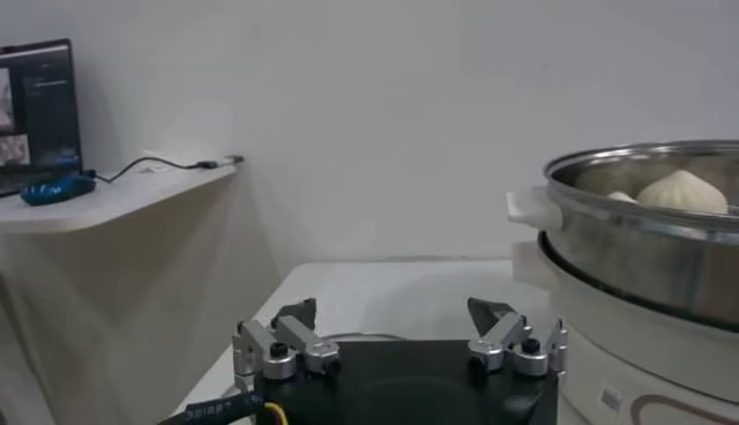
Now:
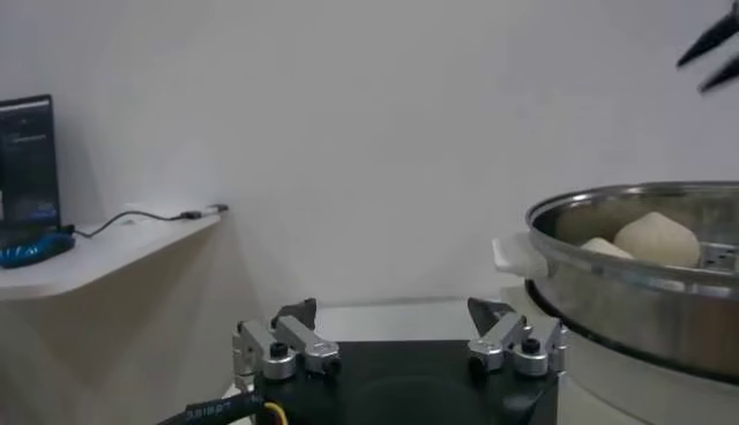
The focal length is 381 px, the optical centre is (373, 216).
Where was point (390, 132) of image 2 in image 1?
[409, 84]
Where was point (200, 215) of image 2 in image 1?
[216, 165]
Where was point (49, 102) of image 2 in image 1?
[68, 47]
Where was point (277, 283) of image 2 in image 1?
[291, 236]
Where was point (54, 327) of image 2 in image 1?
[80, 269]
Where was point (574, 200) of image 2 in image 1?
[596, 157]
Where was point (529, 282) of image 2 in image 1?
[542, 234]
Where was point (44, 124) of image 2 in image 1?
[64, 69]
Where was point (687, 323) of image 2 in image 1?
[705, 273]
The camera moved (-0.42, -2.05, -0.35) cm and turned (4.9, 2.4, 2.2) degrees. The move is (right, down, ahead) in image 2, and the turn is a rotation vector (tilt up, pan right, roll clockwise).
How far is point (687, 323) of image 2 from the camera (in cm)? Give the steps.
Match in image 1: (705, 273)
Lens distortion: small
With the camera's turn undone = (705, 273) rotated by (-4.9, -2.4, -2.2) degrees = (685, 292)
Disparity in y = 292 - 323 = -31 px
Pixels from centre = 292 - 216 = 76 px
Depth = (focal length × move down - pixels from centre × move ahead) / disparity = (381 × (-2.05) - 76 × (-0.35)) / (-31) = (-781.05 - (-26.6)) / (-31) = -754.45 / (-31) = 24.3 cm
